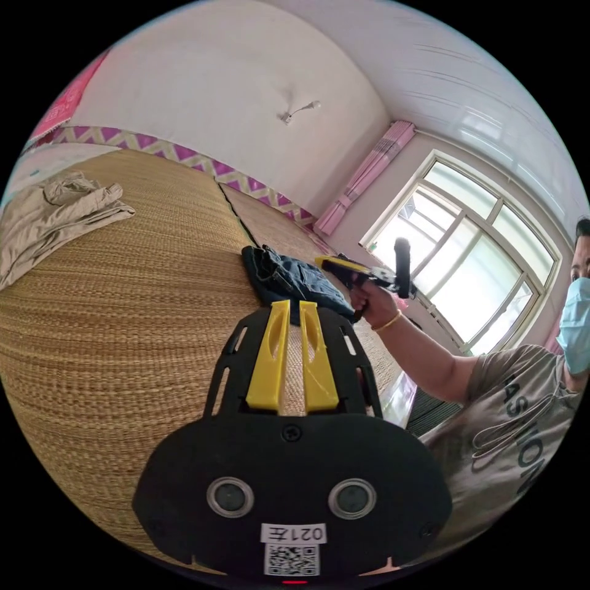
**In this picture, how far from the camera is point (275, 232) in cm? Digits only.**
98.9

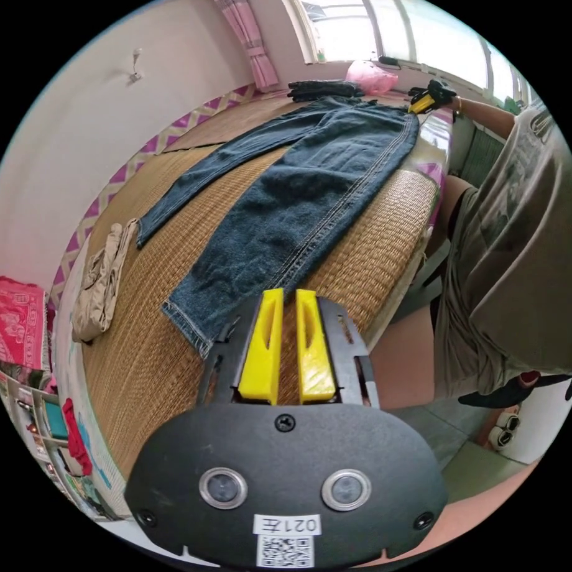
**In this picture, how far from the camera is point (159, 415) in cm? Digits only.**
18.8

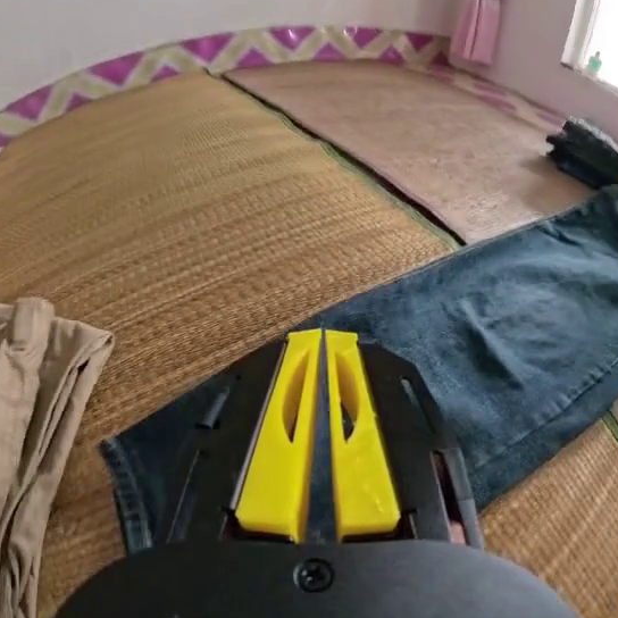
**In this picture, how far from the camera is point (101, 528) in cm? Digits only.**
18.6

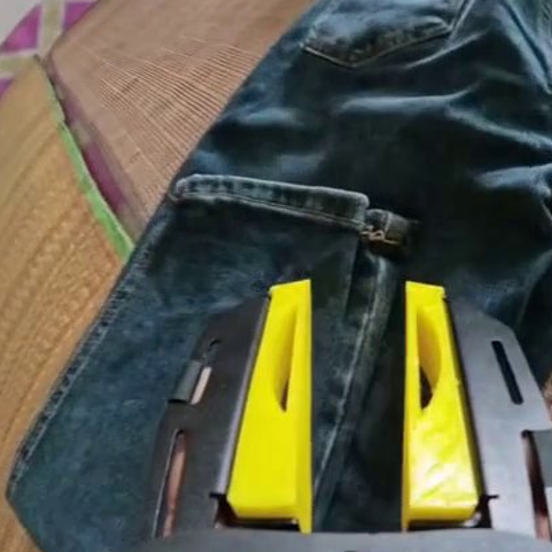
**In this picture, how far from the camera is point (87, 316) in cm? Digits only.**
31.3

